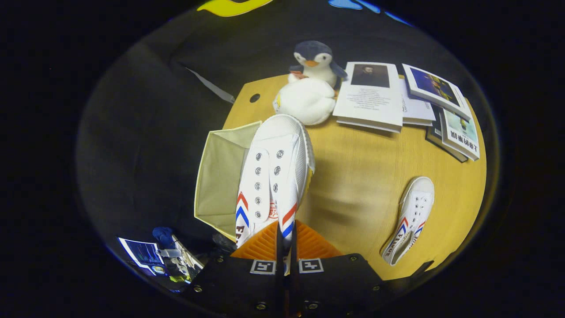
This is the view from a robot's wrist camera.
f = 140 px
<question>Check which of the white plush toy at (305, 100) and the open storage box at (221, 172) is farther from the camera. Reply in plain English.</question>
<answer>It would be the open storage box.</answer>
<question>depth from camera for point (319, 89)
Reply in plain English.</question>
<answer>318 millimetres, roughly.</answer>
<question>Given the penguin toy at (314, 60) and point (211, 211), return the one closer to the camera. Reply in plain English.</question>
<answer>The penguin toy at (314, 60) is nearer.</answer>
